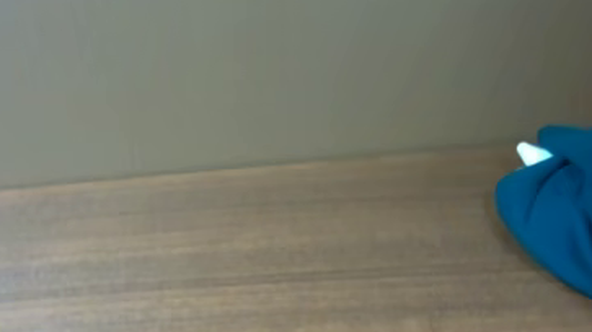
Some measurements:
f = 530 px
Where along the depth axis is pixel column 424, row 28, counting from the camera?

0.564 m

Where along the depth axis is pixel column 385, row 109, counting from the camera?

0.609 m

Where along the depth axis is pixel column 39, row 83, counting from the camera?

0.605 m

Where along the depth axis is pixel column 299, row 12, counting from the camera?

0.559 m

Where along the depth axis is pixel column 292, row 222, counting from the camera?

0.515 m

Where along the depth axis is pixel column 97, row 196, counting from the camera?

0.619 m

